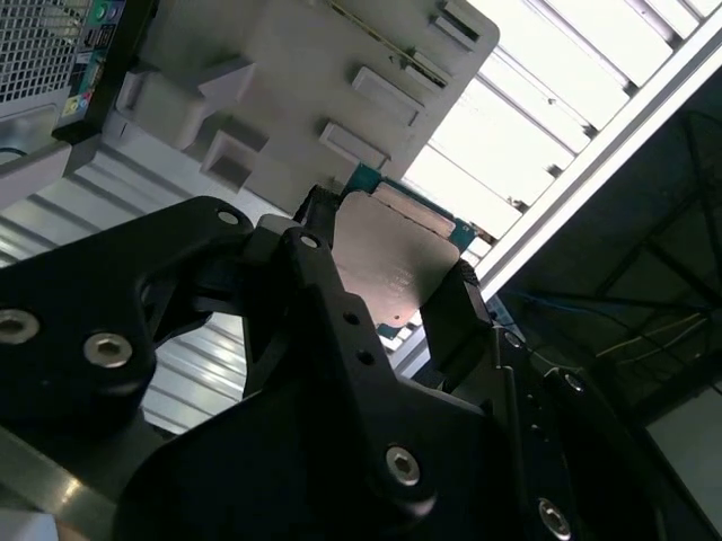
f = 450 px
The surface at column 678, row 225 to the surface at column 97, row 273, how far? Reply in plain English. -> The segment joining the surface at column 678, row 225 and the surface at column 97, row 273 has a length of 1.52 meters.
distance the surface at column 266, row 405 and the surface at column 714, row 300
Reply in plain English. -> The direct distance between the surface at column 266, row 405 and the surface at column 714, row 300 works out to 1.68 meters.
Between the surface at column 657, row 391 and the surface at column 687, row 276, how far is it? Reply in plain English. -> Taking depth into account, the surface at column 687, row 276 and the surface at column 657, row 391 are 0.46 meters apart.
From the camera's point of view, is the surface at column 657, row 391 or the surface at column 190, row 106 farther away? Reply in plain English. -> Comparing how far the surface at column 190, row 106 and the surface at column 657, row 391 are from the camera, the farther is the surface at column 657, row 391.
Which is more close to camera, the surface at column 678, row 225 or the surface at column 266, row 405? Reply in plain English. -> In the comparison between the surface at column 678, row 225 and the surface at column 266, row 405, the closer to the camera is the surface at column 266, row 405.
